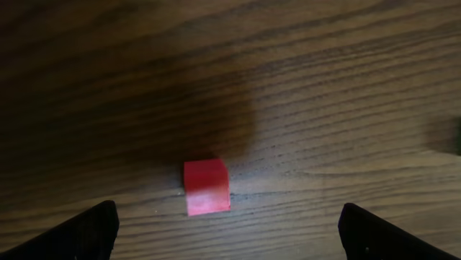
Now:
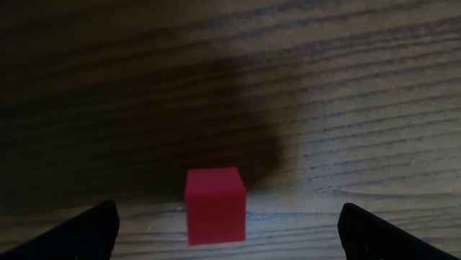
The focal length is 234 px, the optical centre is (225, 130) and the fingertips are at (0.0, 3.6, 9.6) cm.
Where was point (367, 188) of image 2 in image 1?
[323, 169]
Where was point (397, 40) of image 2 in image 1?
[331, 57]
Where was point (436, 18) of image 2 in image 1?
[356, 41]
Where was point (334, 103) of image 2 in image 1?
[291, 105]
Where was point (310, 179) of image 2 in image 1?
[278, 164]
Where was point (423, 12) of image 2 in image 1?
[347, 38]
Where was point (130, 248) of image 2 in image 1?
[140, 229]
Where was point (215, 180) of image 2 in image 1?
[206, 167]
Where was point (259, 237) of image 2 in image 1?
[243, 214]
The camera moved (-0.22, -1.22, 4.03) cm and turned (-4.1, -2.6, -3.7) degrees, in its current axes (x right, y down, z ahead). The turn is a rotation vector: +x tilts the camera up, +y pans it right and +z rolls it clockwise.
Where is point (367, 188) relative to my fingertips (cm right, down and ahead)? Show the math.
In image 1: (323, 169)
Lens distortion: small
Without the rotation = (323, 169) rotated by (4.1, 2.6, 3.7) degrees = (332, 159)
Shift in x = 332 - 367 = -35 px
Pixels from centre = 332 - 225 = 107 px
Depth = (focal length × move right - pixels from centre × move ahead) / shift = (234 × (-0.22) - 107 × 4.03) / (-35) = (-51.48 - 431.21) / (-35) = -482.69 / (-35) = 13.8 cm
Right of the camera = (x - centre x) × depth / focal length = (367 - 225) × 13.8 / 234 = 8.4 cm
Down from the camera = (y - centre y) × depth / focal length = (188 - 130) × 13.8 / 234 = 3.4 cm
From the fingertips = (right, down, depth) - fingertips = (8.4, 3.4, 13.8) - (0.0, 3.6, 9.6) = (8.4, -0.2, 4.2) cm
Would the fingertips close on that exact spot? no
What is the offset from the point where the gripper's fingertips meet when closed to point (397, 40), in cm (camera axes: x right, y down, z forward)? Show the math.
In image 1: (331, 57)
Lens distortion: small
Without the rotation = (331, 57) rotated by (4.1, 2.6, 3.7) degrees = (352, 44)
Shift in x = 352 - 397 = -45 px
Pixels from centre = 352 - 225 = 127 px
Depth = (focal length × move right - pixels from centre × move ahead) / shift = (234 × (-0.22) - 127 × 4.03) / (-45) = (-51.48 - 511.81) / (-45) = -563.29 / (-45) = 12.5 cm
Right of the camera = (x - centre x) × depth / focal length = (397 - 225) × 12.5 / 234 = 9.2 cm
Down from the camera = (y - centre y) × depth / focal length = (40 - 130) × 12.5 / 234 = -4.8 cm
From the fingertips = (right, down, depth) - fingertips = (9.2, -4.8, 12.5) - (0.0, 3.6, 9.6) = (9.2, -8.4, 2.9) cm
Would the fingertips close on that exact spot? no
